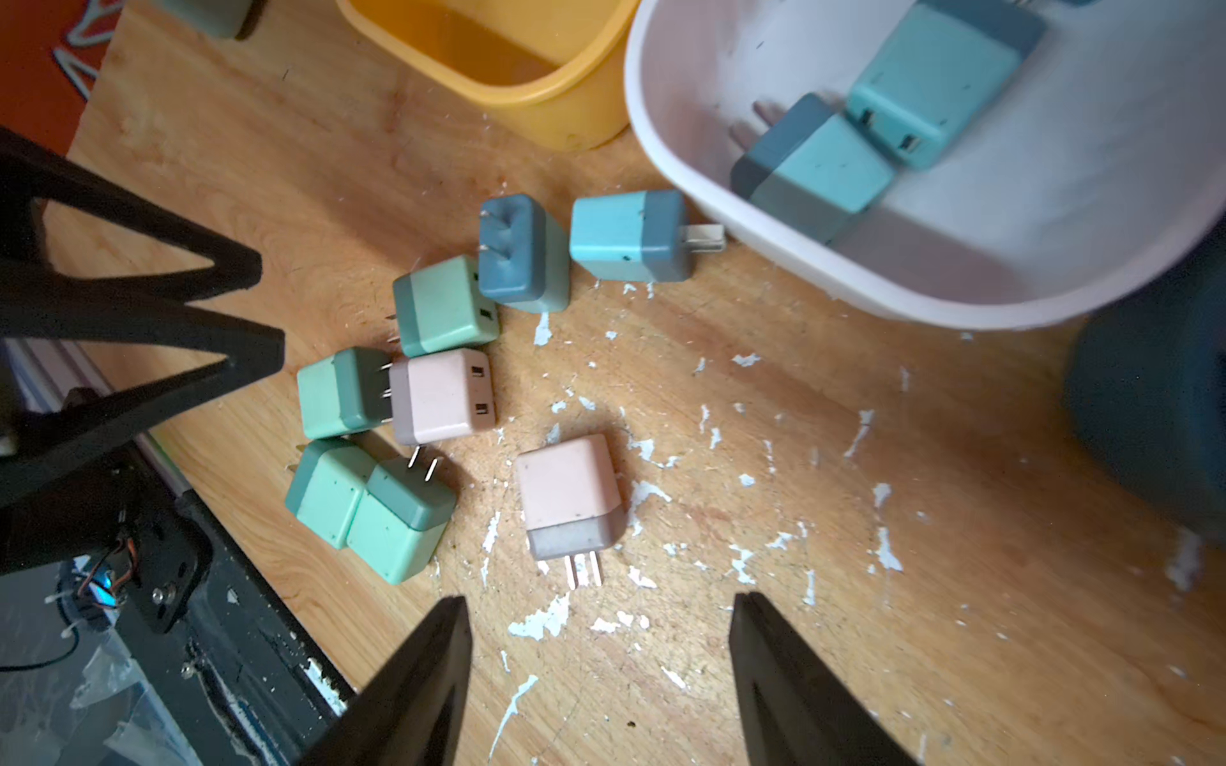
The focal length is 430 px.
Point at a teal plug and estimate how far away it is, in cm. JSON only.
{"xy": [406, 506], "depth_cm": 21.5}
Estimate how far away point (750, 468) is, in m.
0.191
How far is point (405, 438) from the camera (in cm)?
21.9
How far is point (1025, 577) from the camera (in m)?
0.158
